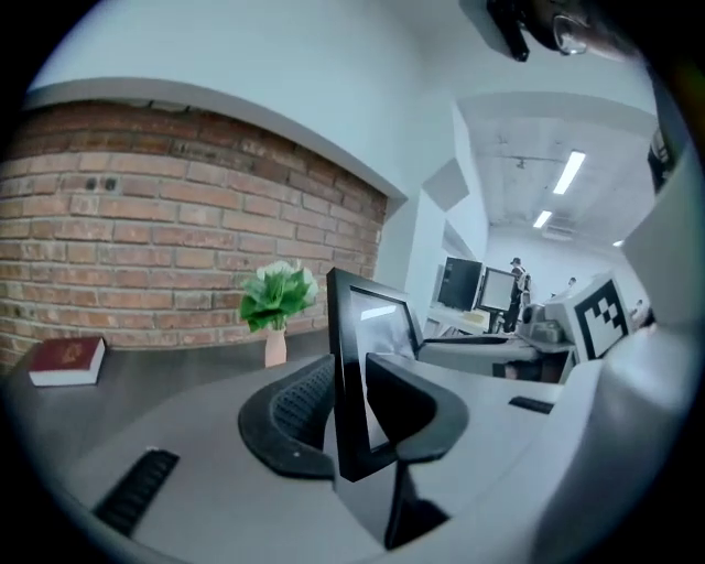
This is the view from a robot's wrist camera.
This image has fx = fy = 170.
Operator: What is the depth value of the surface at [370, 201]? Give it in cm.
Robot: Approx. 76.4 cm.
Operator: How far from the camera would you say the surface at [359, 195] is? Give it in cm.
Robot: Approx. 70.8 cm.
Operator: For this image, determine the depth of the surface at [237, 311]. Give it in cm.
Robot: Approx. 46.6 cm.
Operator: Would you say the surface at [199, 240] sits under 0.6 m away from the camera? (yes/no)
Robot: Yes.
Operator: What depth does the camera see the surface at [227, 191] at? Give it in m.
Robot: Approx. 0.378 m.
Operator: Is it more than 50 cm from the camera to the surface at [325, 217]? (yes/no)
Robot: Yes.
